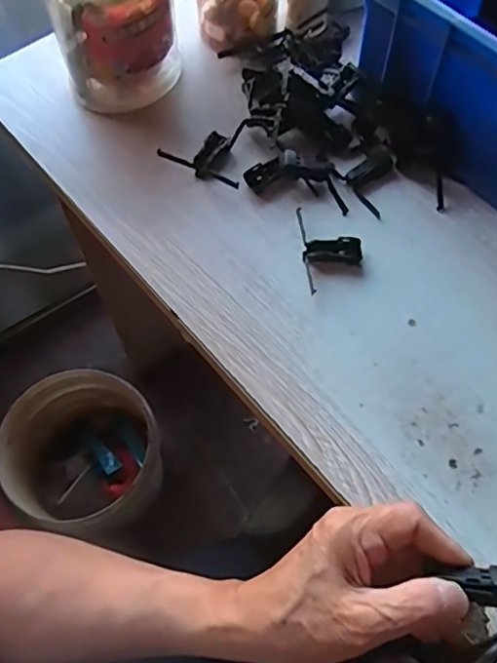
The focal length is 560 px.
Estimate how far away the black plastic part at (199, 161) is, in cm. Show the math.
Endpoints: (156, 150), (238, 187)
Actual size ≈ 8.5 cm
Size in pixels = √((238 − 156)² + (187 − 150)²) = 90 px
Depth = focal length × actual size / size in pixels = 560 × 8.5 / 90 = 52.9 cm
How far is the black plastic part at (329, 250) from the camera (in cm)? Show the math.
Endpoints: (298, 207), (313, 294)
Actual size ≈ 7.4 cm
Size in pixels = √((313 − 298)² + (294 − 207)²) = 88 px
Depth = focal length × actual size / size in pixels = 560 × 7.4 / 88 = 47.1 cm
